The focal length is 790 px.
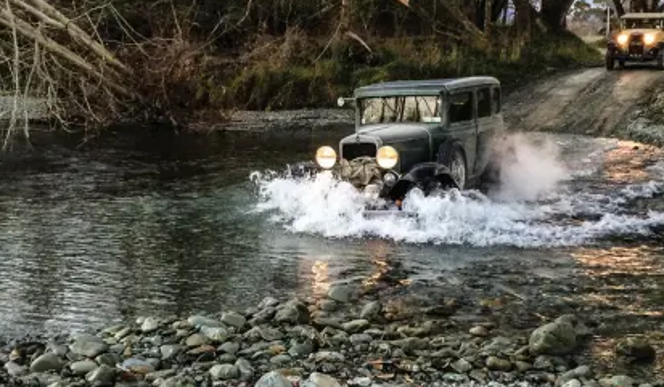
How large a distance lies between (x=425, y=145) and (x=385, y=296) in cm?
363

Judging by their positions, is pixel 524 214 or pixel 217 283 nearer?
pixel 217 283

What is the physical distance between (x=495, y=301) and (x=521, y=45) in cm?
2397

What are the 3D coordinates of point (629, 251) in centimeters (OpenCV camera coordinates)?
(374, 73, 987)

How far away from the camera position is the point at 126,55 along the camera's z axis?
19.4 metres

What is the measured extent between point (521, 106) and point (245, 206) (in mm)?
13319

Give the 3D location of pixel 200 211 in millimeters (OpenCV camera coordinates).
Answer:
(-2120, 281, 12930)

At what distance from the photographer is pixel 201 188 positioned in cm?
1493

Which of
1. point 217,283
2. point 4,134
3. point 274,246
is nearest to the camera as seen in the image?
point 217,283

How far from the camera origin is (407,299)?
320 inches

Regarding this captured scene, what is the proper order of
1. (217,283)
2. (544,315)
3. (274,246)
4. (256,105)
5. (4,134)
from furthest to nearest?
(256,105), (4,134), (274,246), (217,283), (544,315)

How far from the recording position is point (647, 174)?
1526 centimetres

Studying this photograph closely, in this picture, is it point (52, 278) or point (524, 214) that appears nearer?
point (52, 278)

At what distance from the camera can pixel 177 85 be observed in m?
20.7

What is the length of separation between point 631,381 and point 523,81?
2291 cm

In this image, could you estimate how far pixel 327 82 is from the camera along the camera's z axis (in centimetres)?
2729

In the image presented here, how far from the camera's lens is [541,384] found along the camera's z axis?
591cm

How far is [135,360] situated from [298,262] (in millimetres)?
3533

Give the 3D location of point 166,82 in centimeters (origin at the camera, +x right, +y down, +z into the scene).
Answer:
(-417, -280, 2014)

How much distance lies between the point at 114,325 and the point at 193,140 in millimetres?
14614

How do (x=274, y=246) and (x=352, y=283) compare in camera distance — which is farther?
(x=274, y=246)

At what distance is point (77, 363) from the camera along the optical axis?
6231 millimetres

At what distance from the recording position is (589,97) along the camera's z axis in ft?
77.6
